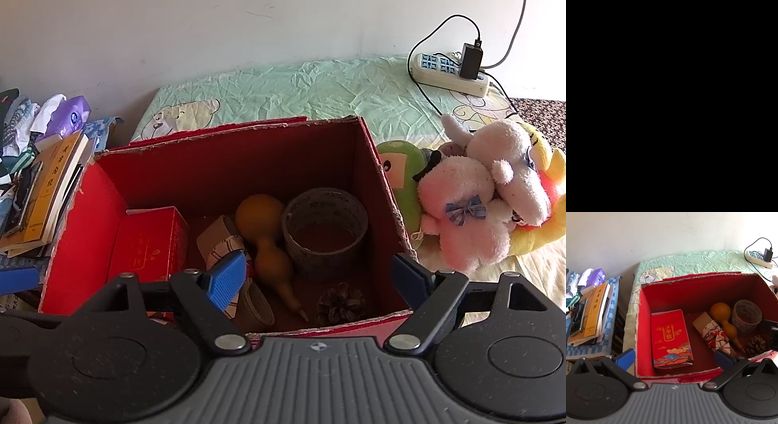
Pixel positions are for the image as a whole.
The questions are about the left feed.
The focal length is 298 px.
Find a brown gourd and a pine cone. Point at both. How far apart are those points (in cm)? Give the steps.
Brown gourd: pixel (265, 239), depth ≈ 27.2 cm
Pine cone: pixel (341, 303), depth ≈ 22.6 cm
Difference across the image ≈ 8.1 cm
Depth difference = 27.2 - 22.6 = 4.6 cm
Distance = √(difference across the image² + depth difference²) = √(8.1² + 4.6²) = 9.3 cm
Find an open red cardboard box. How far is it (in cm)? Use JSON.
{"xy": [85, 195], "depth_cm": 21.4}
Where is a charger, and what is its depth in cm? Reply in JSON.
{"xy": [470, 62], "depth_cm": 45.1}
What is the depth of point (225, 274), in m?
0.10
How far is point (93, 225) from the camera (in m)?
0.22
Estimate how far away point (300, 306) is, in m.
0.24
